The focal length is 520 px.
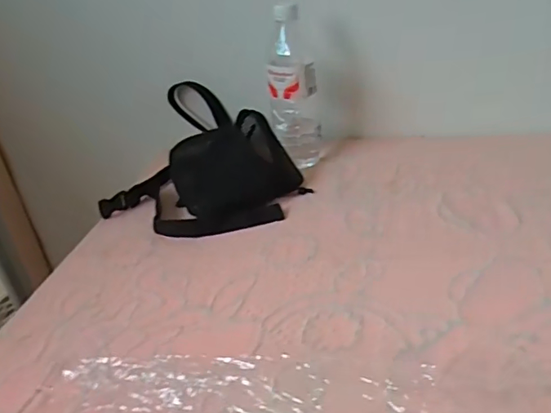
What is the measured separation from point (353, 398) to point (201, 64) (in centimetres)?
90.4

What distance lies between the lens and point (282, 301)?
20.71 inches

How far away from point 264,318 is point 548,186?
0.408 meters

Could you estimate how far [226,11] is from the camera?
109.7cm

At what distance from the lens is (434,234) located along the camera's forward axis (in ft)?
1.946

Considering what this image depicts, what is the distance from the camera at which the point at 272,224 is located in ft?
2.132

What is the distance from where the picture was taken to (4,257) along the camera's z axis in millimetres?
1209

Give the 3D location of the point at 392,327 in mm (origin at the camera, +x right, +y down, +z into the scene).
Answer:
(108, 112, 478)

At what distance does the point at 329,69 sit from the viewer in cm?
81.5

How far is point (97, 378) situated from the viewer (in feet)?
1.468

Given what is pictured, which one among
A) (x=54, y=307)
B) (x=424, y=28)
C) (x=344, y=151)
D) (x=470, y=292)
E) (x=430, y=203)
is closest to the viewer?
(x=470, y=292)

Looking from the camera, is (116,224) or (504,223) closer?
(504,223)

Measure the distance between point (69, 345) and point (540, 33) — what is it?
0.925m

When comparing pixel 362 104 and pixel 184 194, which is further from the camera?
pixel 362 104

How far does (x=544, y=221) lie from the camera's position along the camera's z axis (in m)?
0.587

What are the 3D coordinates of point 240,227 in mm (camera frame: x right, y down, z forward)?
(-44, 26, 653)

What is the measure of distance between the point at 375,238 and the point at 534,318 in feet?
0.633

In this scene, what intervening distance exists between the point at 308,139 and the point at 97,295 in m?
0.367

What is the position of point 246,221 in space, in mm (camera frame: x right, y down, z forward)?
(-37, 19, 657)

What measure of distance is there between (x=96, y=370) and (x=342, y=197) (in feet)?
1.224

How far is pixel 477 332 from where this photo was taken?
0.457m

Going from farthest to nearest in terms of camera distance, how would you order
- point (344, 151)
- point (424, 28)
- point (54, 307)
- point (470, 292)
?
point (424, 28)
point (344, 151)
point (54, 307)
point (470, 292)

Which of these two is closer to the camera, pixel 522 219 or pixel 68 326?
pixel 68 326
